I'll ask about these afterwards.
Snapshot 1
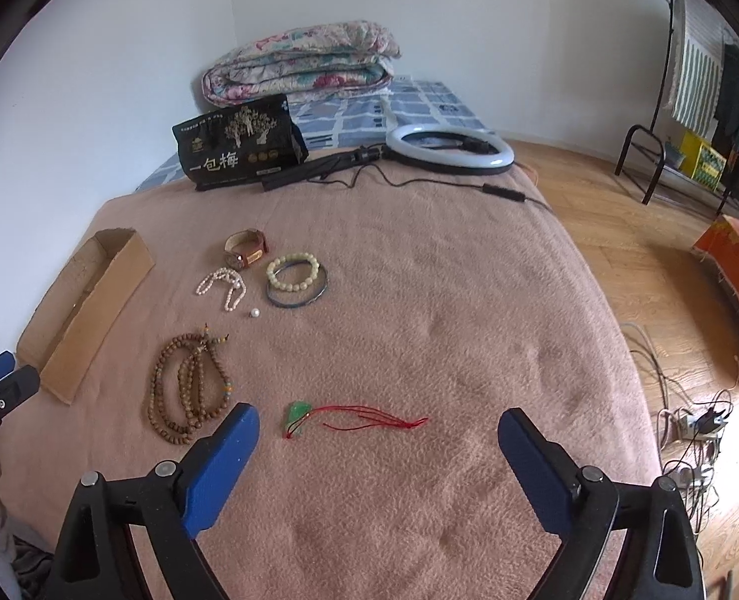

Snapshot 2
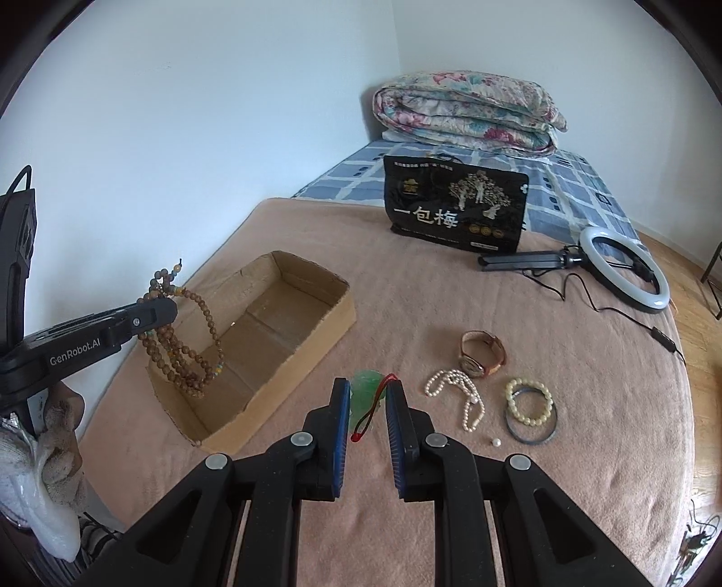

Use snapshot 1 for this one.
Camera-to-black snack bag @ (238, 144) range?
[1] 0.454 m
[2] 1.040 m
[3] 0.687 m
1
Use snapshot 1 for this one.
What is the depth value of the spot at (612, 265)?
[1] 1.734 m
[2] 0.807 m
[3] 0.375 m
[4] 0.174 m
2
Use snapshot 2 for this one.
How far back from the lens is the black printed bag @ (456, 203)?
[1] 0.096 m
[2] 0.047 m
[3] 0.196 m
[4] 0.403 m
4
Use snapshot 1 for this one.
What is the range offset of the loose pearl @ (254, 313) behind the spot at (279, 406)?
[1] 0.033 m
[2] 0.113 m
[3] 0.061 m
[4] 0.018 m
3
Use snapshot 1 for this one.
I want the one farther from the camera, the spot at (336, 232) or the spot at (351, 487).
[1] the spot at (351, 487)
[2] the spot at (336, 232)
2
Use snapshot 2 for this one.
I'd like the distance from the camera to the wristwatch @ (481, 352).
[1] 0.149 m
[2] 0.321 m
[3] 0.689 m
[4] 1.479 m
2
